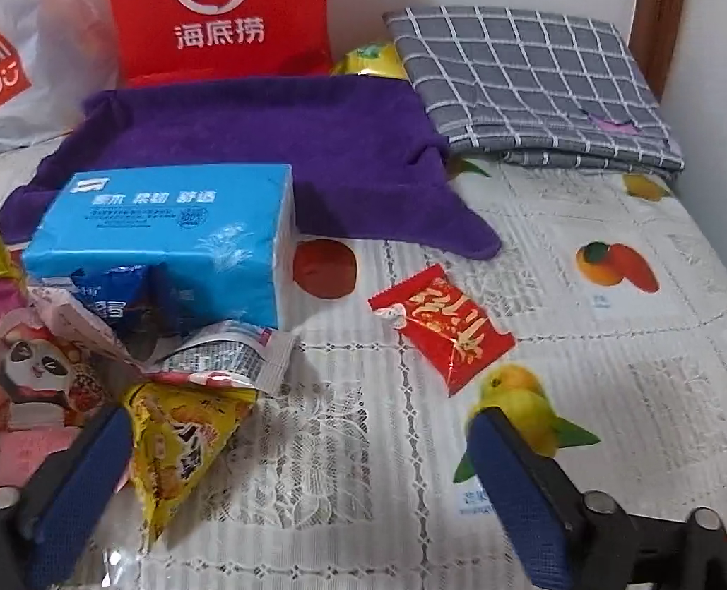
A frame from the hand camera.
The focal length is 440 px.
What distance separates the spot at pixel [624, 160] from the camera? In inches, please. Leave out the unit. 15.5
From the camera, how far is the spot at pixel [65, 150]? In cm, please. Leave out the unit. 30.9
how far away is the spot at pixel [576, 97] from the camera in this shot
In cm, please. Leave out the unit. 42.4
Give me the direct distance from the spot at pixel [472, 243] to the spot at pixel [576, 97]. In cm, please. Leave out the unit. 29.7
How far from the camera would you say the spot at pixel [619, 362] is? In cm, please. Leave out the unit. 23.9
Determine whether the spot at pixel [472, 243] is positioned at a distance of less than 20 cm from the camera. no
